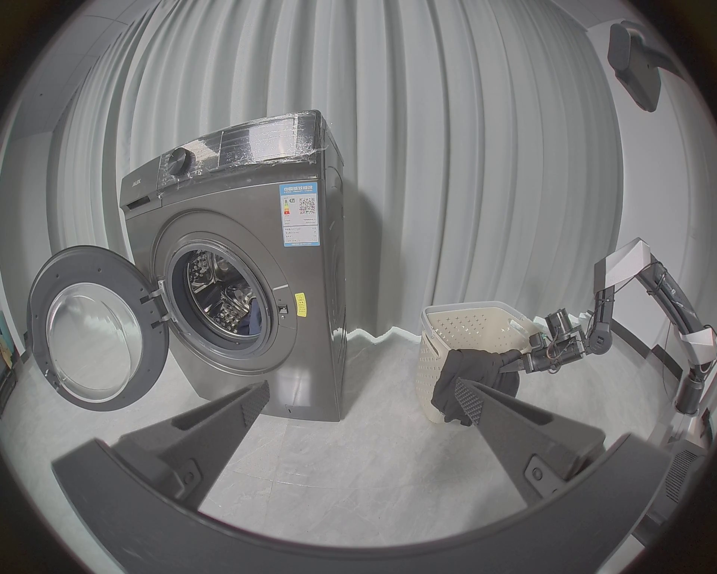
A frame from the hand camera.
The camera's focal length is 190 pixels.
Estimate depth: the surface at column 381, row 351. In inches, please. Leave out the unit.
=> 37.2
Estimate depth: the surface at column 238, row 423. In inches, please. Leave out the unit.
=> 2.6
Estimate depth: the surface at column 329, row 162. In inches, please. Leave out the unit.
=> 13.5
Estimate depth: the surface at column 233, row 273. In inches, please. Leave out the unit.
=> 26.9
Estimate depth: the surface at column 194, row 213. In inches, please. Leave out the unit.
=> 12.5
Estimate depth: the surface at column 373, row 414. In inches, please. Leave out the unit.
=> 24.6
